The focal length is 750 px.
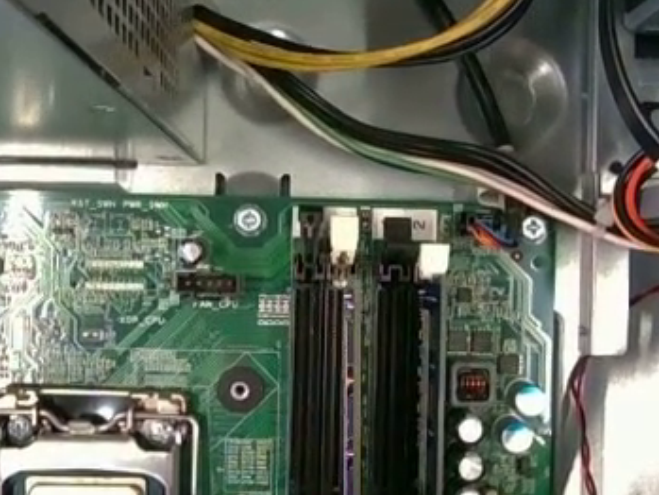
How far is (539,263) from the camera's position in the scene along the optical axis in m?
0.194

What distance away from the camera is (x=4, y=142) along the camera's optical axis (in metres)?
0.168

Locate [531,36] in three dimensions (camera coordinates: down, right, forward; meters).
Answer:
(-0.057, 0.055, 0.206)

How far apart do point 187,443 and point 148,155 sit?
2.87 inches

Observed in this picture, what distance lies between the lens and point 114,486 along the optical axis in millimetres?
184

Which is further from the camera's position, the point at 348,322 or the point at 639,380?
the point at 639,380

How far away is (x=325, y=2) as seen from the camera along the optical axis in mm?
204

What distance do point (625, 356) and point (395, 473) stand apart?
0.244 feet

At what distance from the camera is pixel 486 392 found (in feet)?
0.613

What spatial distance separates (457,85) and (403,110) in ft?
0.054

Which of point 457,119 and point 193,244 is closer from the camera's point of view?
point 193,244

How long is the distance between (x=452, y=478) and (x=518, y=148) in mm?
88

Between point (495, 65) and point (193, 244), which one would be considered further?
point (495, 65)

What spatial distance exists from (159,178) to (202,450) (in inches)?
2.83

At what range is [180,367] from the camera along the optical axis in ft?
0.625

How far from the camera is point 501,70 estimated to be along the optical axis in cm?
20.5

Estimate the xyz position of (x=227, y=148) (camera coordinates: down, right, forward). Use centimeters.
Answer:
(-2.7, -2.8, 20.2)

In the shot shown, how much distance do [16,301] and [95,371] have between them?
27 millimetres

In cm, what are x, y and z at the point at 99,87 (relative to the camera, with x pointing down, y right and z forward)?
(-2.3, -3.3, 10.8)

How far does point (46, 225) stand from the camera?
7.49 inches

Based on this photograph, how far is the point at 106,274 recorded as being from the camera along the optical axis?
0.190 m
